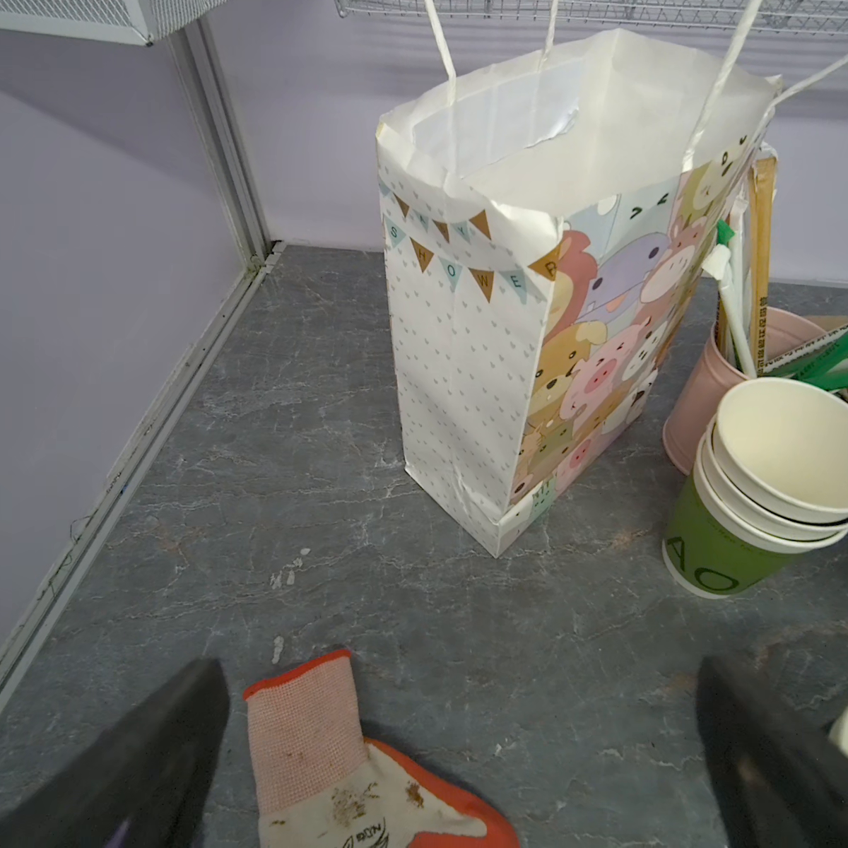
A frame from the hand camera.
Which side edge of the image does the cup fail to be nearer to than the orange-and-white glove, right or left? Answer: left
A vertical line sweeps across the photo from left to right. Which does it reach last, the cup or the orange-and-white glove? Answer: the cup
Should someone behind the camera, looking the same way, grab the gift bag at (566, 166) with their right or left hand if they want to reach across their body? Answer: left
